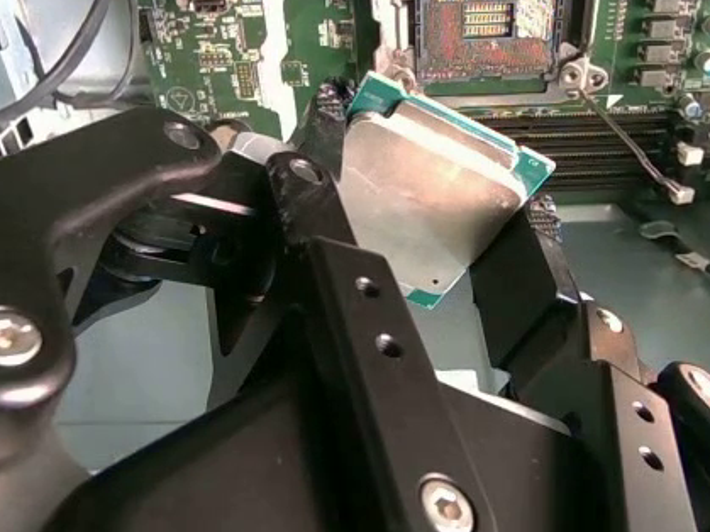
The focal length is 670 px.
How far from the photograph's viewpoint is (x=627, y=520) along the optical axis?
75 mm

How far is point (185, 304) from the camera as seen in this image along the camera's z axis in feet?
0.922

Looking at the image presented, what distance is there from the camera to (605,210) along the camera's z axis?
314 mm

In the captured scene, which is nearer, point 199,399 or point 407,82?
point 199,399

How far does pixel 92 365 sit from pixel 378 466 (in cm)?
21.4

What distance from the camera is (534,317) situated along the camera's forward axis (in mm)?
127

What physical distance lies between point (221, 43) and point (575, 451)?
234 millimetres

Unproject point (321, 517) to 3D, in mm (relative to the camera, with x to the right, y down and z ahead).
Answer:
(-3, 24, 66)

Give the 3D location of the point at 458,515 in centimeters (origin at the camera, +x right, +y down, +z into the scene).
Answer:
(1.0, 2.4, 6.5)

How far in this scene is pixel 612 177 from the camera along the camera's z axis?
0.304 m

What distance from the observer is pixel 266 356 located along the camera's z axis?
0.098m

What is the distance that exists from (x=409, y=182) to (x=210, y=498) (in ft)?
0.295

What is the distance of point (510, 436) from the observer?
87mm

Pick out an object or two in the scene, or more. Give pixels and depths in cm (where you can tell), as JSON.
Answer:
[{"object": "thin metal lever rod", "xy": [631, 139]}, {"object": "cpu cover", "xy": [282, 44], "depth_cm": 27.3}]

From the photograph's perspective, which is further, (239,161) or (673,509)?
(239,161)

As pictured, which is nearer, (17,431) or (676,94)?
(17,431)

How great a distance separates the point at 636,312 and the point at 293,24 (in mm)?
180

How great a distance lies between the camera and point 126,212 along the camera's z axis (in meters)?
0.093
